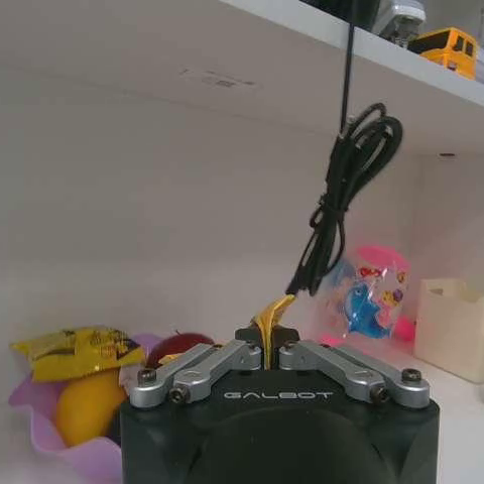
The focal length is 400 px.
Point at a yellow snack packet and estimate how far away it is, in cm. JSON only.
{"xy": [81, 352], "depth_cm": 33.7}
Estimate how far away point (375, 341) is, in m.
0.55
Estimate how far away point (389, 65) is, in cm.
28.5
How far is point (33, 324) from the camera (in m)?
0.40
